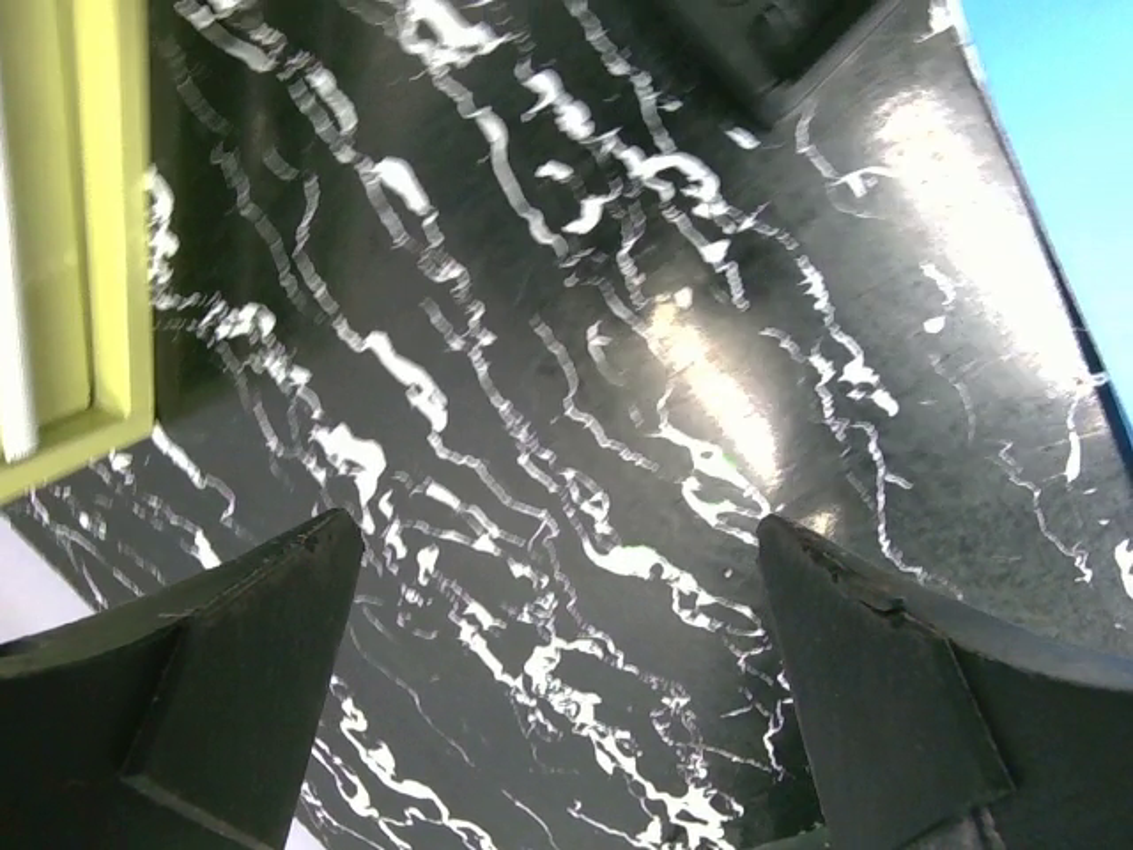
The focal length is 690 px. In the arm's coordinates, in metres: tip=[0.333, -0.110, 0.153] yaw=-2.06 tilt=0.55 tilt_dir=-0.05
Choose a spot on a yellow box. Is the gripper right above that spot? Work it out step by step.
Yellow box: pixel (73, 48)
Where the gripper would land: (652, 357)
Error right in the picture ≈ -0.230 m
Error up in the picture ≈ 0.111 m
Picture right, in the arm's axes = (cos(yaw), sin(yaw)) = (cos(-2.06), sin(-2.06)) = (-0.470, -0.883)
Picture up, in the arm's axes = (-sin(yaw), cos(yaw)) = (0.883, -0.470)
Move = error right × picture right + error up × picture up = -0.230 × (-0.470, -0.883) + 0.111 × (0.883, -0.470) = (0.206, 0.151) m
Target = tip + move = (0.333, -0.110) + (0.206, 0.151) = (0.539, 0.041) m
Distance to move = √(0.206² + 0.151²) = 0.255 m
Lined up (within 0.02 m)? 0.255 ≥ 0.02, so no
